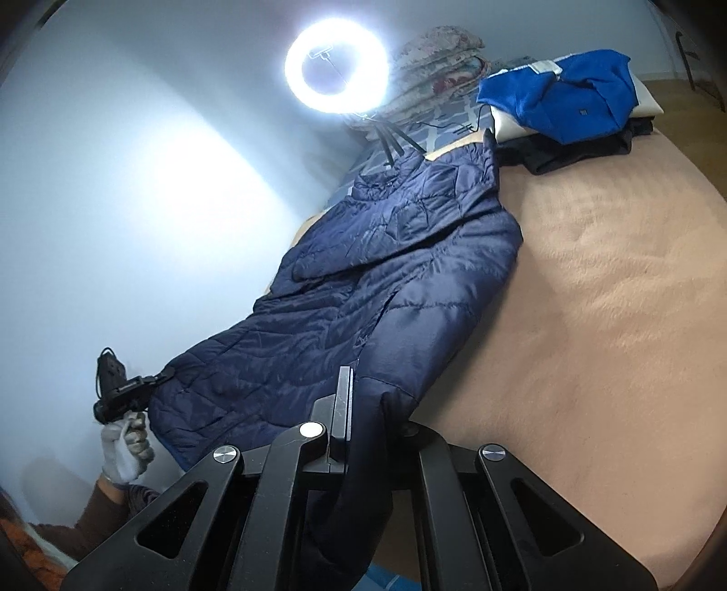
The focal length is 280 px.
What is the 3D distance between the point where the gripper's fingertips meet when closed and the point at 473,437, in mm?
130

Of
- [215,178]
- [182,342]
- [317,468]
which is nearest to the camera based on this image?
[317,468]

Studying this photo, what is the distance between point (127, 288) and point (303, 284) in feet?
1.391

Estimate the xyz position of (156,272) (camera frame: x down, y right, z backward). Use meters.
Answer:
(-0.071, -0.482, -0.536)

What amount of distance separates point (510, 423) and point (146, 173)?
870mm

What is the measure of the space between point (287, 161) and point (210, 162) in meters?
0.299

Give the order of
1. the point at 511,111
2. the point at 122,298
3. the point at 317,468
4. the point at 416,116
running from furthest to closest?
the point at 416,116
the point at 122,298
the point at 511,111
the point at 317,468

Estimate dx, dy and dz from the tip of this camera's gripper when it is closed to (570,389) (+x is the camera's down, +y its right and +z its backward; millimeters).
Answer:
(29, 159, -30)

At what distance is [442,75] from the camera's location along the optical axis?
81.5 centimetres

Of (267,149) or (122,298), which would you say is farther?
(267,149)

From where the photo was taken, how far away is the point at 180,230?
59.2 centimetres

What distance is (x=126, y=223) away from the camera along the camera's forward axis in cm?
48.0

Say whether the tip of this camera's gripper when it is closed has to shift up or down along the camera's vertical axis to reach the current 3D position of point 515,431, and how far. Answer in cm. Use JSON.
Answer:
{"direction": "down", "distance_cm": 6.1}

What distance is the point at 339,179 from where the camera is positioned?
1067 millimetres

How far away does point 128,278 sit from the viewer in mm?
479

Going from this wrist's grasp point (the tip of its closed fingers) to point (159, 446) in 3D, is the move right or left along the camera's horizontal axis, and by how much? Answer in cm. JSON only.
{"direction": "left", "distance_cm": 45.4}

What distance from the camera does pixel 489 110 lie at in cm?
60.6

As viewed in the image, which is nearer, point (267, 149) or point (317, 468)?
point (317, 468)

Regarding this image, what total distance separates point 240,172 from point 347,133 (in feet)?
2.187

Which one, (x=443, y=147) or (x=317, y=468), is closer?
(x=317, y=468)

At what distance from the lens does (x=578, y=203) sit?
23.0cm

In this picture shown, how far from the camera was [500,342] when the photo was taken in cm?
22.0

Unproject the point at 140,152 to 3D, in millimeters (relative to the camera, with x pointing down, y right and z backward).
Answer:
(-404, -591, -497)

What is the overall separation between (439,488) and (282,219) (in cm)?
88.5

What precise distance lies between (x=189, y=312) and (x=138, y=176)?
39.6 centimetres

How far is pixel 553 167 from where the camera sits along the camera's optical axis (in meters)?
0.289

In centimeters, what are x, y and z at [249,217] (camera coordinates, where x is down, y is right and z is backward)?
(-25.2, -32.1, -75.3)
